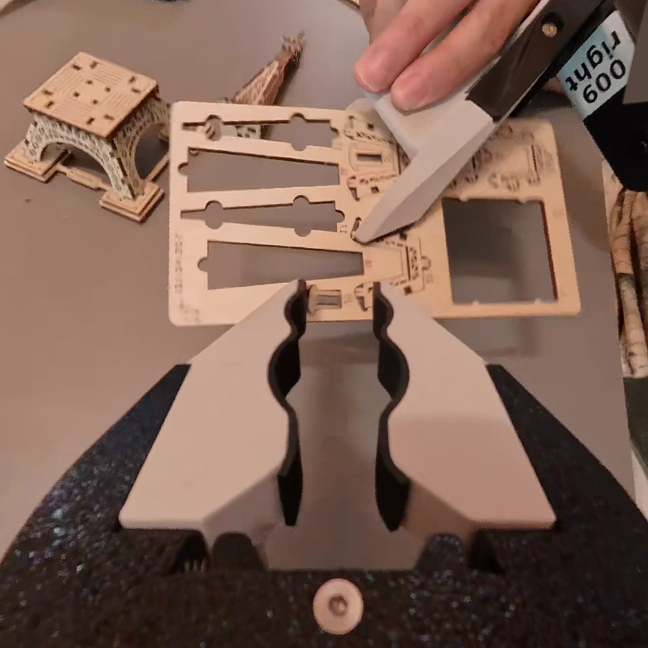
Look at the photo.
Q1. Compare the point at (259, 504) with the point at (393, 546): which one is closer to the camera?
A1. point at (259, 504)

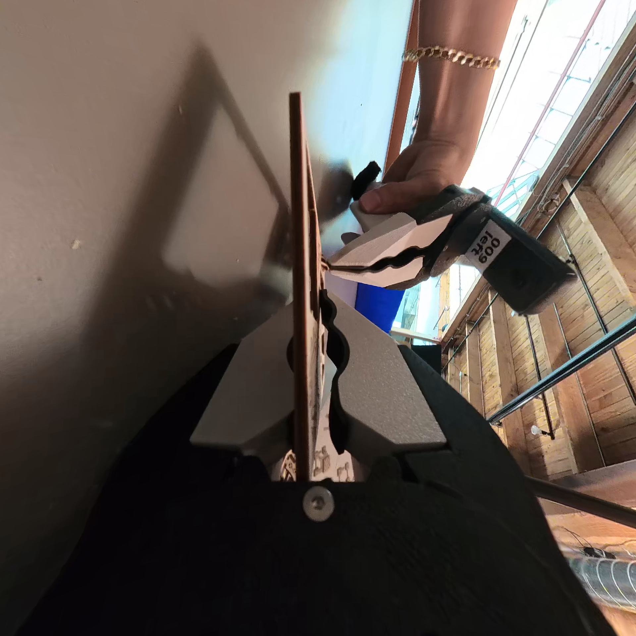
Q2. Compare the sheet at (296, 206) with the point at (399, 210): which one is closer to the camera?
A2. sheet at (296, 206)

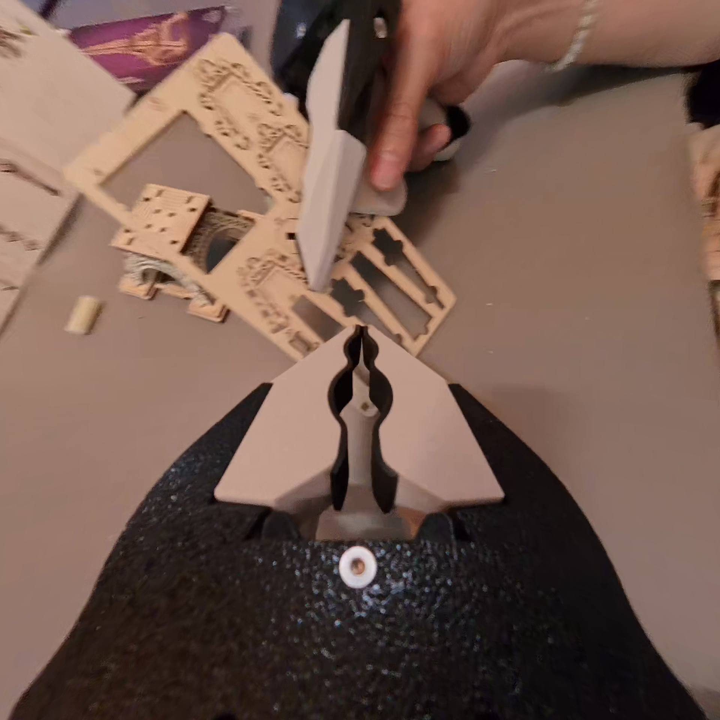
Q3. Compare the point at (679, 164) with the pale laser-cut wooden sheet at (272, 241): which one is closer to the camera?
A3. pale laser-cut wooden sheet at (272, 241)

